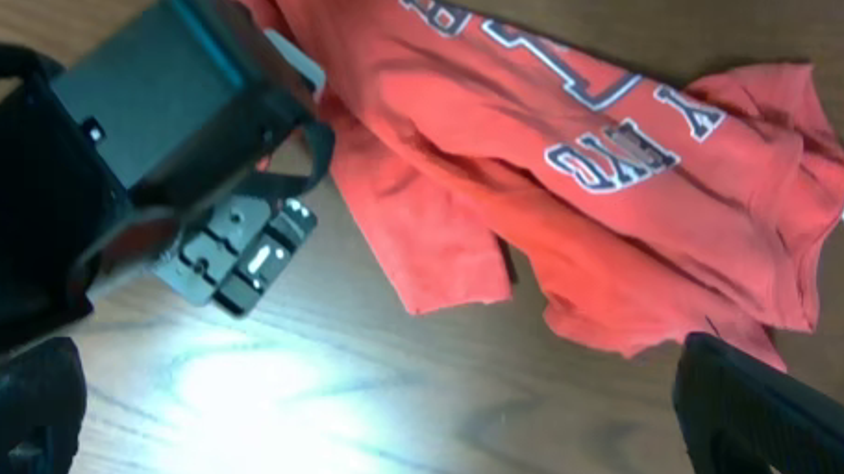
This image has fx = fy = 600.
(1) Check: the fabric at <665, 193> lies to the left of the end effector? Write 1 for yes and 0 for no.
Solution: 0
(2) Depth estimate for the fabric at <665, 193>, please.
Solution: About 38.5 centimetres.
